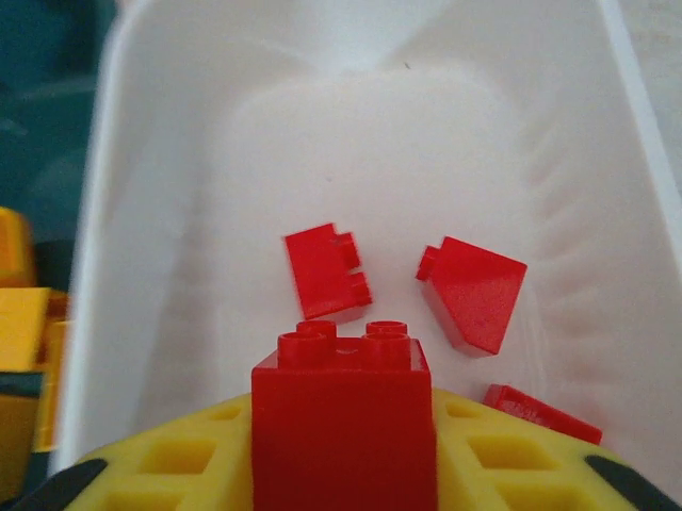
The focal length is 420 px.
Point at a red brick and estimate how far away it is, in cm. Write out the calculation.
Pixel: (342, 425)
Edges: (252, 415), (432, 415)
Size in pixels = 432 - 252 = 180 px
True size ≈ 3.1 cm
Distance from the camera = focal length × true size / size in pixels = 420 × 3.1 / 180 = 7.2 cm
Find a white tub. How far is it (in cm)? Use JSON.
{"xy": [149, 213], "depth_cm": 14.7}
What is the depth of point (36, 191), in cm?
21.4
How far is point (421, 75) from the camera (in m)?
0.194
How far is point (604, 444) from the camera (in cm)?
13.4
